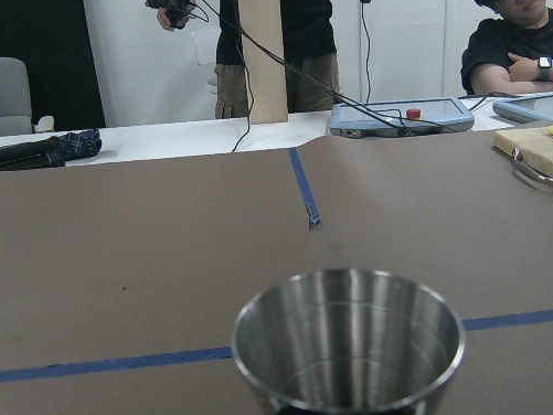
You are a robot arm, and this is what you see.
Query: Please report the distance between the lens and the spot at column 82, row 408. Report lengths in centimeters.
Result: 25.9 cm.
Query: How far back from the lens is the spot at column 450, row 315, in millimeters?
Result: About 114 mm.
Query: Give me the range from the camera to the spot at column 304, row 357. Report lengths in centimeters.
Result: Close to 14.0 cm.
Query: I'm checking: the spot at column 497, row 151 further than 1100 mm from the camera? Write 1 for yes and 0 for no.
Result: 0
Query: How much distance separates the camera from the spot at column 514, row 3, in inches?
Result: It's about 62.4 in away.
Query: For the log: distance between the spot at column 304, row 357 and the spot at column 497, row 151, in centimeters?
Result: About 52.0 cm.
